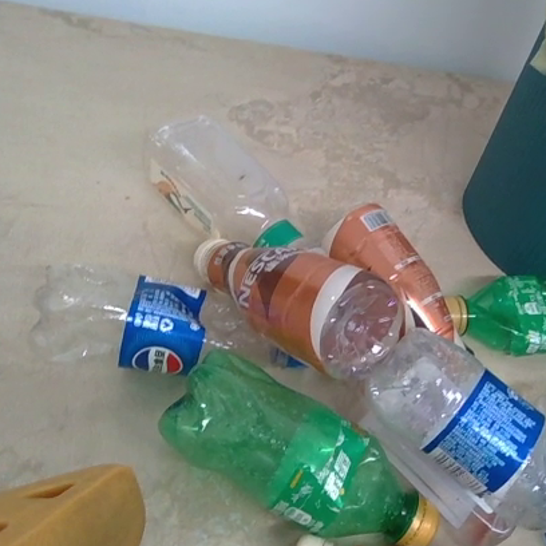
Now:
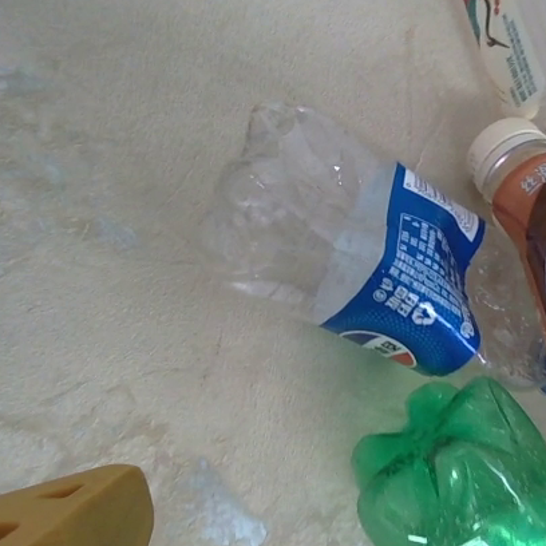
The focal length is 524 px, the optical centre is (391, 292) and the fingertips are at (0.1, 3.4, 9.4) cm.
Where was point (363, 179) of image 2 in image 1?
[119, 283]
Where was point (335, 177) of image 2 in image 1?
[103, 286]
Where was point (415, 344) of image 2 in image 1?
[169, 343]
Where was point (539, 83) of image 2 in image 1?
[210, 217]
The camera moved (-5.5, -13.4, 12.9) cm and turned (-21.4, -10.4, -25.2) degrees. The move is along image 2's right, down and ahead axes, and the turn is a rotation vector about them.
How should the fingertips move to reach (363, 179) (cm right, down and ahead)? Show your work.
In image 1: (119, 283)
Lens distortion: small
Corrected for the turn = (119, 283) rotated by (21.4, 10.4, 25.2) degrees = (279, -14)
Shift in y = -14 - 179 = -193 px
Pixels from centre = -14 - 292 = -306 px
Depth = (focal length * move down - pixels from centre * move ahead) / shift = (524 * (-13.4) - (-306) * 12.9) / (-193) = (-7021.6 - (-3947.4)) / (-193) = -3074.2 / (-193) = 15.9 cm
Right of the camera = (x - centre x) * depth / focal length = (363 - 391) * 15.9 / 524 = -0.8 cm
Down from the camera = (y - centre y) * depth / focal length = (179 - 292) * 15.9 / 524 = -3.4 cm
Offset = (right, down, depth) - fingertips = (-0.8, -3.4, 15.9) - (0.1, 3.4, 9.4) = (-0.9, -6.8, 6.5) cm
Between the fingers? no
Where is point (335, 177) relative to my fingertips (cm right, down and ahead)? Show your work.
In image 1: (103, 286)
Lens distortion: small
Corrected for the turn = (103, 286) rotated by (21.4, 10.4, 25.2) degrees = (263, -17)
Shift in y = -17 - 177 = -194 px
Pixels from centre = -17 - 292 = -309 px
Depth = (focal length * move down - pixels from centre * move ahead) / shift = (524 * (-13.4) - (-309) * 12.9) / (-194) = (-7021.6 - (-3986.1)) / (-194) = -3035.5 / (-194) = 15.6 cm
Right of the camera = (x - centre x) * depth / focal length = (335 - 391) * 15.6 / 524 = -1.7 cm
Down from the camera = (y - centre y) * depth / focal length = (177 - 292) * 15.6 / 524 = -3.4 cm
Offset = (right, down, depth) - fingertips = (-1.7, -3.4, 15.6) - (0.1, 3.4, 9.4) = (-1.8, -6.8, 6.2) cm
Between the fingers? no
